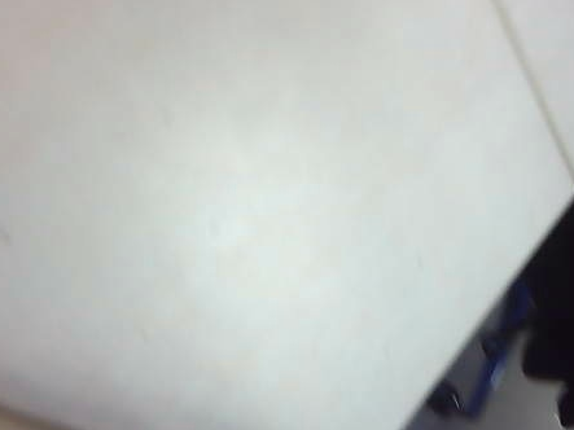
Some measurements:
the point at (82, 135) camera range: 14 cm.
the point at (184, 372) distance from the point at (82, 135): 7 cm.
the point at (38, 311) distance from viewpoint: 14 cm.
the point at (35, 223) range from camera: 14 cm.
estimated depth of the point at (408, 144): 20 cm.
